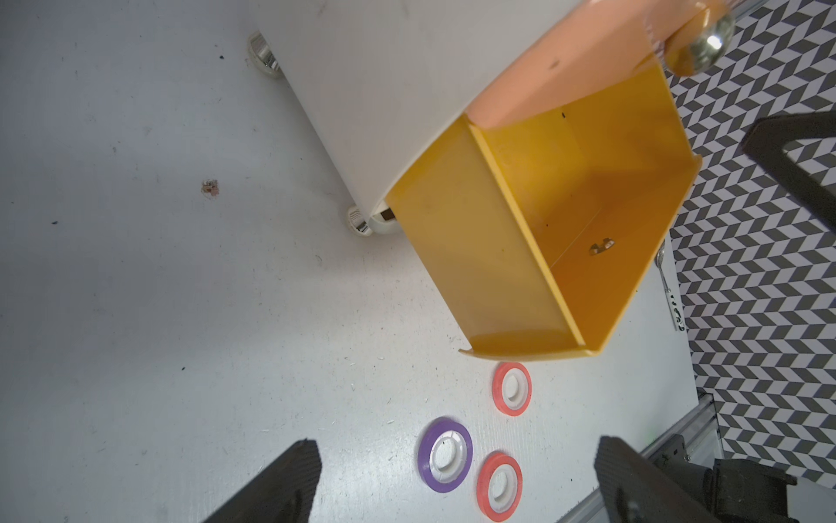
Is the yellow plastic drawer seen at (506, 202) leftwards compared to the claw? Answer: No.
how far in front of the tool tip is the yellow plastic drawer, along the approach
Answer in m. Answer: 0.037 m.
